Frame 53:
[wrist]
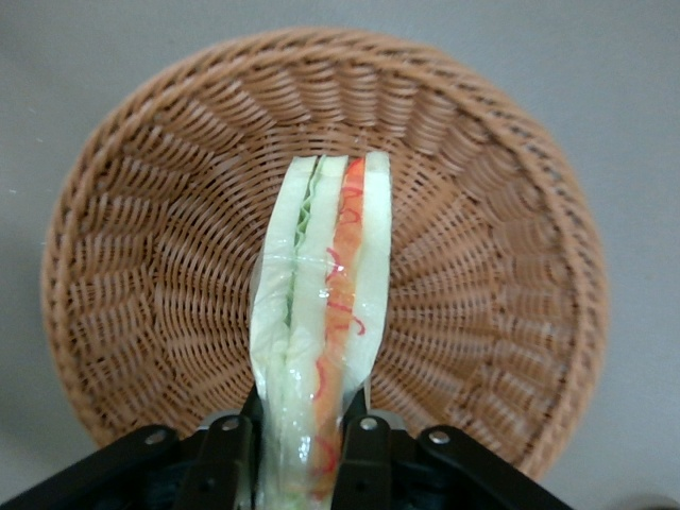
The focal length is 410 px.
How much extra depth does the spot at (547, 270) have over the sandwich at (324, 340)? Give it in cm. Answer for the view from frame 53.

7.5 cm

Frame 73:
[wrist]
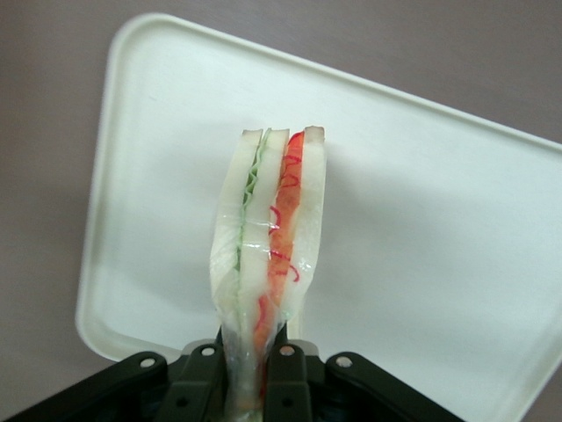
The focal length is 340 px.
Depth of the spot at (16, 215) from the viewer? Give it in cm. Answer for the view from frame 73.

26.4 cm

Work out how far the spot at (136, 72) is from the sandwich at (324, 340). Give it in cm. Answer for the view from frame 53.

20.8 cm

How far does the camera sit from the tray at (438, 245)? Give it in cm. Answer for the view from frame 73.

25.5 cm

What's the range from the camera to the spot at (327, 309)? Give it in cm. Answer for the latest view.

27.4 cm

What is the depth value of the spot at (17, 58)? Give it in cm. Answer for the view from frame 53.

24.4 cm

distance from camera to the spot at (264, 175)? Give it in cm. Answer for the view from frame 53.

23.9 cm

